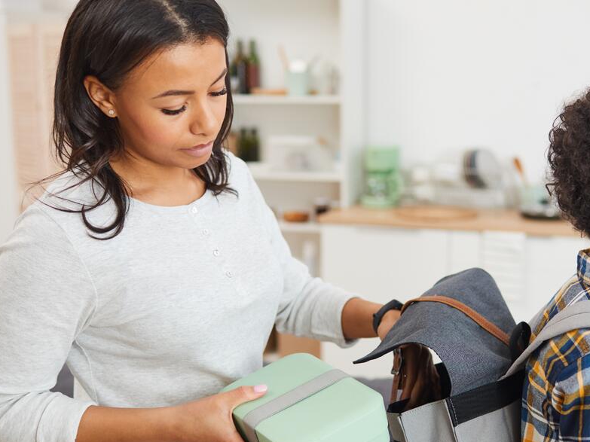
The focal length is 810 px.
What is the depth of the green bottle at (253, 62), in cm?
412.5
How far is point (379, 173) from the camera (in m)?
3.961
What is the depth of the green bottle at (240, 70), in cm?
409.0
